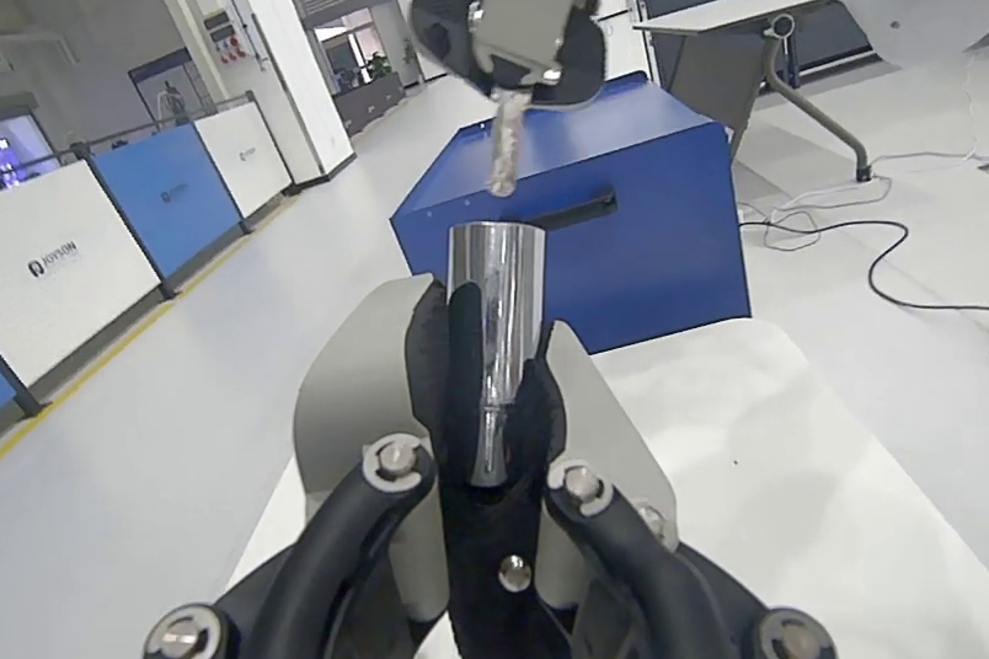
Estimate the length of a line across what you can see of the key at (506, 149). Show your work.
Physical size ≈ 2.8 cm
Edges: (501, 197), (513, 91)
Size in the image = √((513 − 501)² + (197 − 91)²) = 107 px
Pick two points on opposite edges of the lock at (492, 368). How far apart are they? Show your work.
Physical size ≈ 5.1 cm
Edges: (489, 486), (497, 223)
Size in the image = √((497 − 489)² + (486 − 223)²) = 263 px
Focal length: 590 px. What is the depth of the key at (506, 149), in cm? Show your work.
Distance = focal length × physical size ÷ size in the image = 590 × 2.8 ÷ 107 = 15.4 cm
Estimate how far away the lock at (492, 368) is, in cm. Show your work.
Distance = focal length × physical size ÷ size in the image = 590 × 5.1 ÷ 263 = 11.4 cm
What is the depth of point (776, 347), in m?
0.62
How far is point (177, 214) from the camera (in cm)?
453.6
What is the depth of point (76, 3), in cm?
525.8
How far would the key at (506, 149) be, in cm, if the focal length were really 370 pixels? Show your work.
Distance = focal length × physical size ÷ size in the image = 370 × 2.8 ÷ 107 = 9.7 cm
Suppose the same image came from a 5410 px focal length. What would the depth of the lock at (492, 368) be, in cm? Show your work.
Distance = focal length × physical size ÷ size in the image = 5410 × 5.1 ÷ 263 = 104.9 cm
